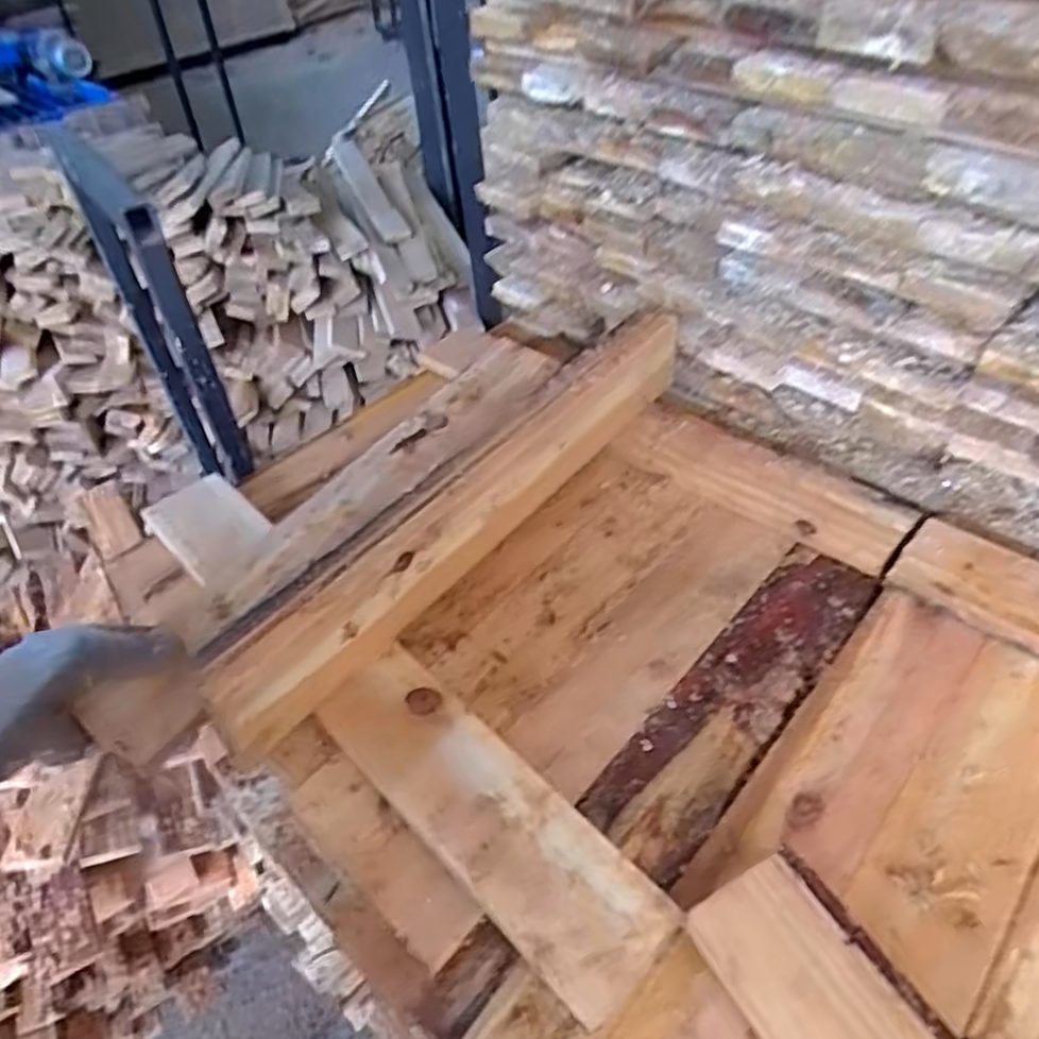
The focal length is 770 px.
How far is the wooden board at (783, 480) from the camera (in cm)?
64.7
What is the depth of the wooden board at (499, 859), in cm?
45.9
